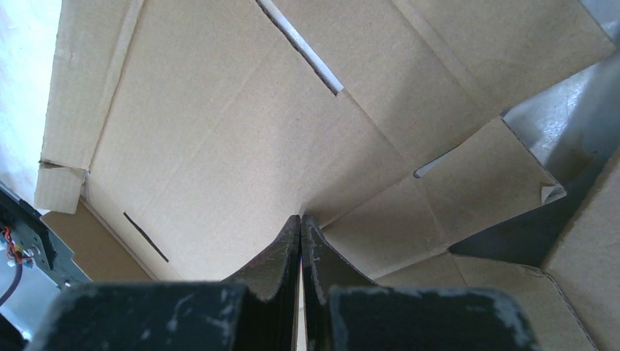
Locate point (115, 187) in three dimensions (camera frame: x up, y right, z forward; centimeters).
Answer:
(-0.7, -13.8, 22.1)

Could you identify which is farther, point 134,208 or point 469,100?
point 134,208

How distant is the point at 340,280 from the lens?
76mm

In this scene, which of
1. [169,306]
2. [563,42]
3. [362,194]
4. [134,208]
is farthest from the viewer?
[134,208]

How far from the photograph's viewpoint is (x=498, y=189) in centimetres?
9.6

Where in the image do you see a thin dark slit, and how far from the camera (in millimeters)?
[146,236], 231 millimeters

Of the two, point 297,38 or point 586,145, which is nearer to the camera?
point 586,145

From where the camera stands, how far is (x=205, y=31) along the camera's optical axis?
130 mm

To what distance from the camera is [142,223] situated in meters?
0.226

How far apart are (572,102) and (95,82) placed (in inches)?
8.48

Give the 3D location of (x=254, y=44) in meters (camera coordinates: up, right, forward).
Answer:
(0.051, -0.022, 0.122)

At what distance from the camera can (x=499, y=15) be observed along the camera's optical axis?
0.083m

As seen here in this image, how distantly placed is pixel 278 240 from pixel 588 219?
86 millimetres

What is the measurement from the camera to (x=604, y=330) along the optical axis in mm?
83

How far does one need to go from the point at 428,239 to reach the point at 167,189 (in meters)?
0.151

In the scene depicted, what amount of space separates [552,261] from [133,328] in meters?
0.101

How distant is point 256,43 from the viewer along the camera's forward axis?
0.122 meters

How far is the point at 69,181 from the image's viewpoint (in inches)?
9.17
